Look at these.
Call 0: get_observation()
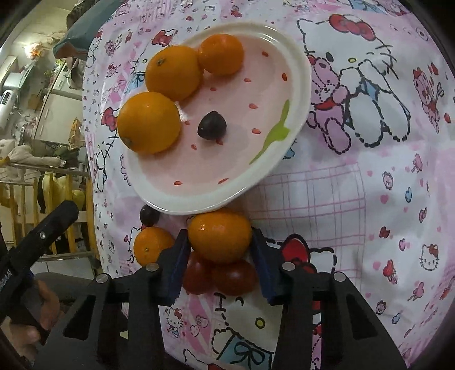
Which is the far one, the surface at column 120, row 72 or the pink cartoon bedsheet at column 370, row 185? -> The surface at column 120, row 72.
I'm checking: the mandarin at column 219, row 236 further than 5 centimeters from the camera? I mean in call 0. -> Yep.
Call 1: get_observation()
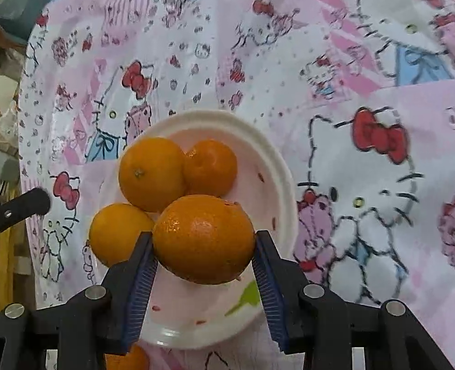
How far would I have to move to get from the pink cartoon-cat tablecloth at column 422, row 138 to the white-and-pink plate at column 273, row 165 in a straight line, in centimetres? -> 10.8 centimeters.
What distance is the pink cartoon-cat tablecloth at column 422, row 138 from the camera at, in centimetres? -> 15.3 centimeters.
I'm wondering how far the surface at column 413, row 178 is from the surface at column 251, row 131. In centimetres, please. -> 12.2 centimeters.
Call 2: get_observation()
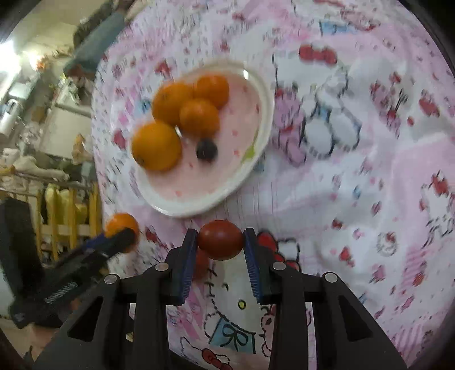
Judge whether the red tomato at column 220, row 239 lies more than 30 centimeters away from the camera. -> Nope.
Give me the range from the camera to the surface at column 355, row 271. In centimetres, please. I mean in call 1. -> 15.9 centimeters.
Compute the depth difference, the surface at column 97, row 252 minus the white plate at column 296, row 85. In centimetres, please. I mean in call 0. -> 98.7 centimeters.
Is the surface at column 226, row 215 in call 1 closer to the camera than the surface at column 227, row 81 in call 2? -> Yep.
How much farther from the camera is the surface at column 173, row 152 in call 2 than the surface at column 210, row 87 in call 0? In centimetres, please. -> 3.8 centimeters.
